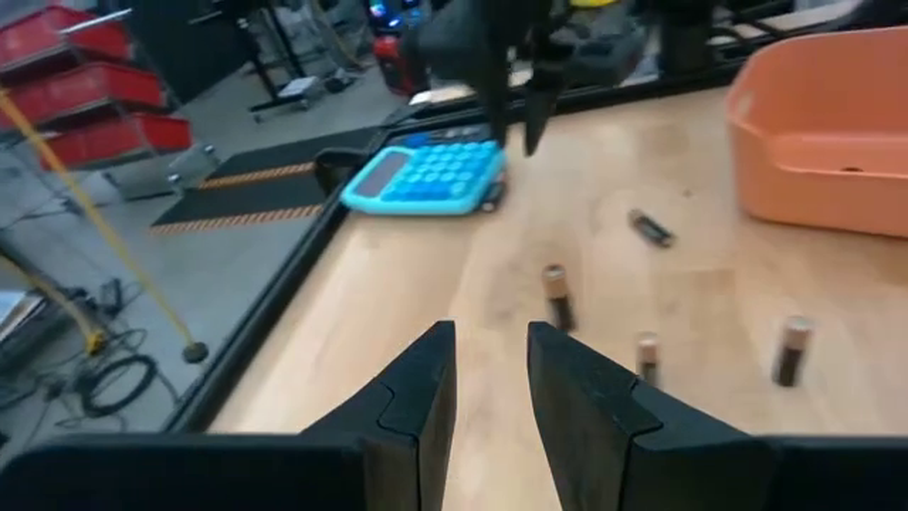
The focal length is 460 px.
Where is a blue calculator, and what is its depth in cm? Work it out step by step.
Position in the image: (426, 178)
Opposite edges: (353, 178), (502, 178)
Apparent size = 502 - 353 = 149 px
Actual size ≈ 16.3 cm
Depth = focal length * actual size / apparent size = 460 * 16.3 / 149 = 50.3 cm
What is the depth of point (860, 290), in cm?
25.8
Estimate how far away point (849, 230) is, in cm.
28.3
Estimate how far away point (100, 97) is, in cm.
293.4
